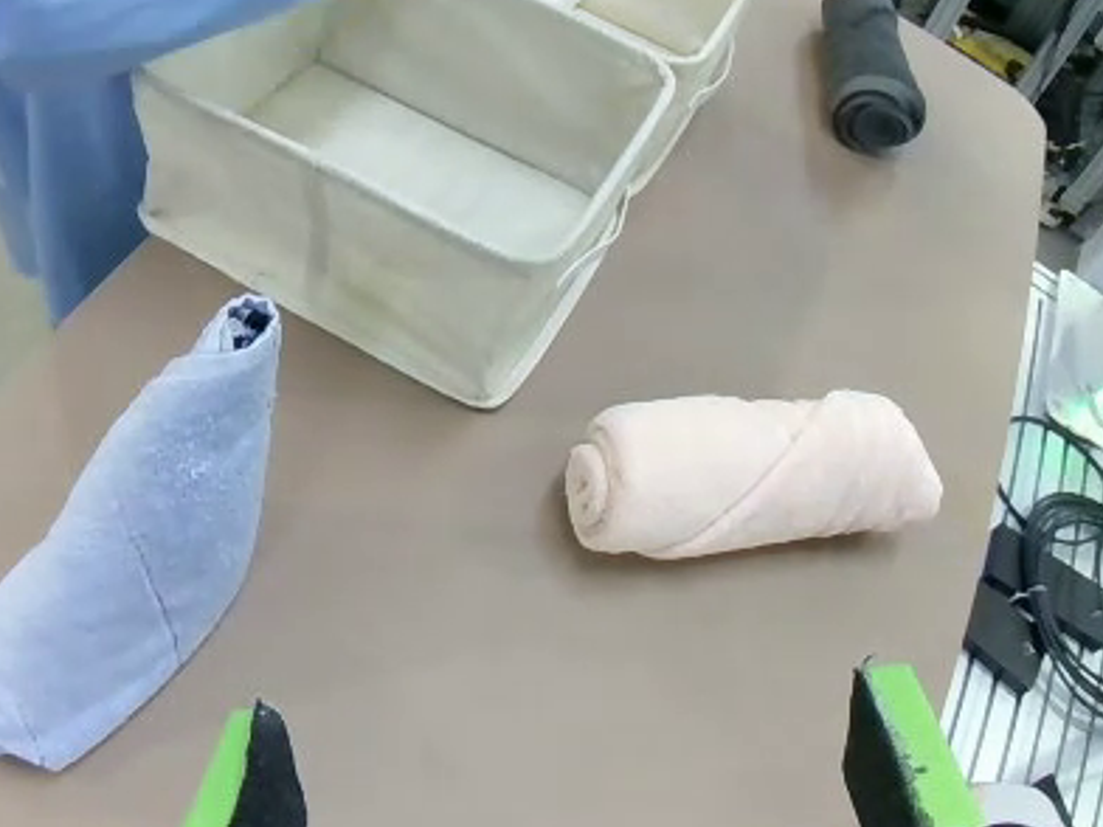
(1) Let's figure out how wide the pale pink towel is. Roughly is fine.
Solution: 85 mm
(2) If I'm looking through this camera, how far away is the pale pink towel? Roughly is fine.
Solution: 541 mm
